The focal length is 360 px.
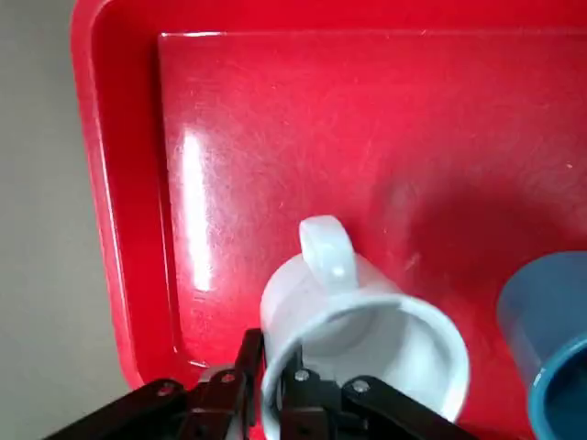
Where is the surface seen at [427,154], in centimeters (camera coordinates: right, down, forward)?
(6.5, -3.3, 17.3)

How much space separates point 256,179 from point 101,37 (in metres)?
0.101

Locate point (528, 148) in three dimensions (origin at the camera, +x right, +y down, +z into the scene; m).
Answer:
(0.107, -0.034, 0.161)

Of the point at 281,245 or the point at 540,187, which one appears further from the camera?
the point at 281,245

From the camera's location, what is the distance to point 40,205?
25.0 cm

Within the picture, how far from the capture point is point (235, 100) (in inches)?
7.45

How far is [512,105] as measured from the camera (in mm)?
157

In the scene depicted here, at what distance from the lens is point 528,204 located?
0.168m

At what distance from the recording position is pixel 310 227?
147mm

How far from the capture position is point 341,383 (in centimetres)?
15.9

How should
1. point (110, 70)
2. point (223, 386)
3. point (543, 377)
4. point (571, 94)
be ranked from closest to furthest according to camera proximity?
point (223, 386), point (543, 377), point (571, 94), point (110, 70)

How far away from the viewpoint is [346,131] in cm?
18.0

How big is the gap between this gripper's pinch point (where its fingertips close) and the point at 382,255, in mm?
78

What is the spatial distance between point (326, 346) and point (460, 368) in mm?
69

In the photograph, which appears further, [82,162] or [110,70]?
[82,162]

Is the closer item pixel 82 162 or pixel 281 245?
pixel 281 245

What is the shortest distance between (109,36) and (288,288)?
148mm

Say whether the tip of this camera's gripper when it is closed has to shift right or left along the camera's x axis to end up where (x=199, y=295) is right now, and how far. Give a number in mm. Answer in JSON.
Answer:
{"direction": "left", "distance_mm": 55}

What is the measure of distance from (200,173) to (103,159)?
51 millimetres

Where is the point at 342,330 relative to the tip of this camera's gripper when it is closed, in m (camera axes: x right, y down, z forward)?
(0.034, 0.003, 0.031)

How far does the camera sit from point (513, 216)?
0.563 ft

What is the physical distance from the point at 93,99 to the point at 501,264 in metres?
0.223

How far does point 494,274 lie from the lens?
0.598 feet

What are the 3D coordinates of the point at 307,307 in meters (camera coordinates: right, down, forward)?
(0.005, 0.032, 0.131)

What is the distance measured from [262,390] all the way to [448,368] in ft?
0.246

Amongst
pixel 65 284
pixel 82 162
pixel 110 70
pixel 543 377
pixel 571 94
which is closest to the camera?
pixel 543 377

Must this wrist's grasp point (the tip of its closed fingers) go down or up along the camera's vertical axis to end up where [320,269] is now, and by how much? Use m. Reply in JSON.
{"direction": "up", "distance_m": 0.036}
